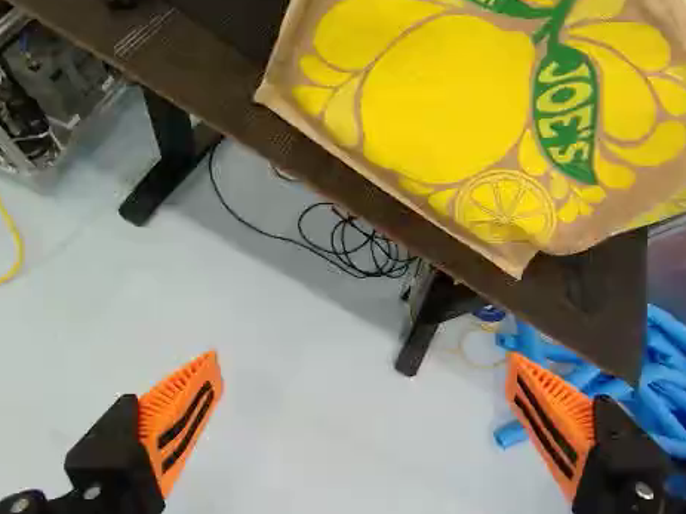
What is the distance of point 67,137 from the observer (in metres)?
0.944

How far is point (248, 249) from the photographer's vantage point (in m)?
1.074

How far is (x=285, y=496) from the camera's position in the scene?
2.858 feet

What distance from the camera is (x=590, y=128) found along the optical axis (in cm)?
36.0

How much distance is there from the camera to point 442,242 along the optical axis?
0.494m

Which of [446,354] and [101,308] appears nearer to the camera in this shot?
[101,308]

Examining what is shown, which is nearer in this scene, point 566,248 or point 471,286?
point 566,248

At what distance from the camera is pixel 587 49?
1.086 feet

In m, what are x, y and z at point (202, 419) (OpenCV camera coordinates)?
(-0.062, 0.073, 0.156)

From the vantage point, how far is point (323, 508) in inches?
34.82

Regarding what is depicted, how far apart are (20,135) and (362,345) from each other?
957mm

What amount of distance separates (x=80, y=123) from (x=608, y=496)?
1218 millimetres

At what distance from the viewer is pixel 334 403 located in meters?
0.988

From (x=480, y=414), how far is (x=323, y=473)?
0.550m

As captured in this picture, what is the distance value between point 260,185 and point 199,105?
70.7 cm

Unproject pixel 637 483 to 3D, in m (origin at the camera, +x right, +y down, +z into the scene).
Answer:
(0.092, 0.070, 0.097)

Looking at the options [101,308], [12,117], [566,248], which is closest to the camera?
[566,248]
